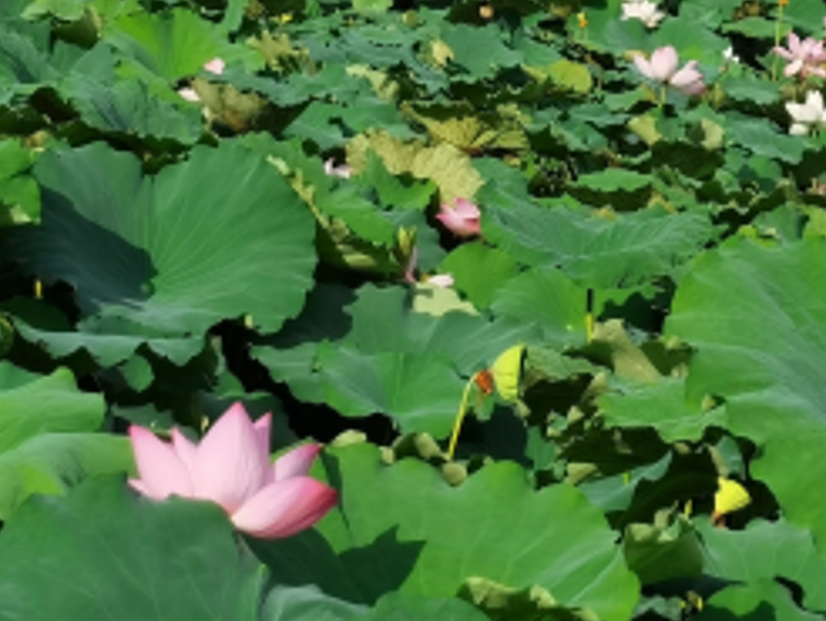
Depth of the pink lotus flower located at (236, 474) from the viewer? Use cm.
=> 249 cm.
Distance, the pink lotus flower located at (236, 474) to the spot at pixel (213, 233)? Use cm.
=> 23 cm.
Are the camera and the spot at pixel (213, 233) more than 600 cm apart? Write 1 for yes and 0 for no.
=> 0
